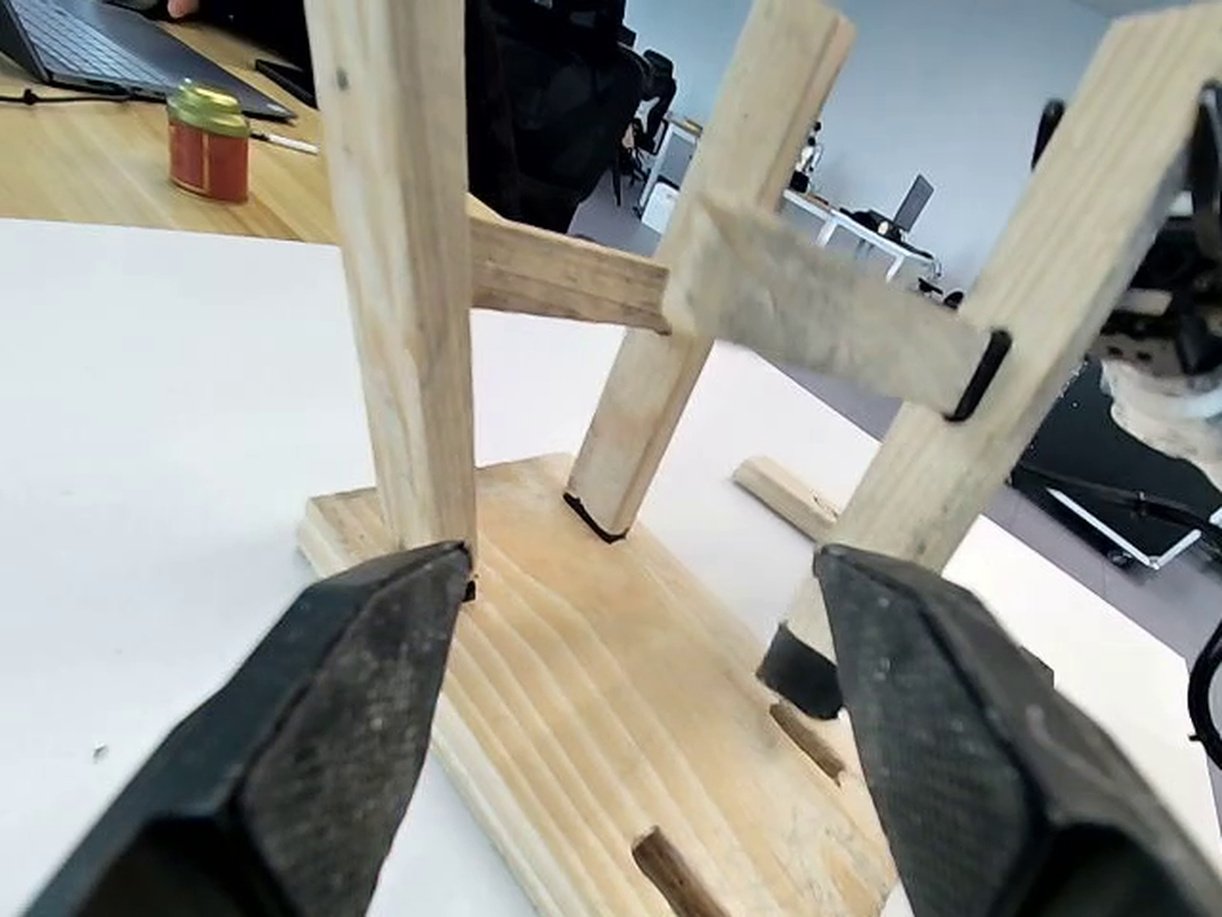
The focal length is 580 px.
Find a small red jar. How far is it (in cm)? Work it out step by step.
Location: (210, 128)
Edges: (208, 88), (208, 195)
Apparent size = 195 - 88 = 107 px
Actual size ≈ 7.7 cm
Distance = focal length · actual size / apparent size = 580 · 7.7 / 107 = 41.7 cm
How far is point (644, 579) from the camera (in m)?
0.268
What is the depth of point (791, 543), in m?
0.403
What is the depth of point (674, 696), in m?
0.220
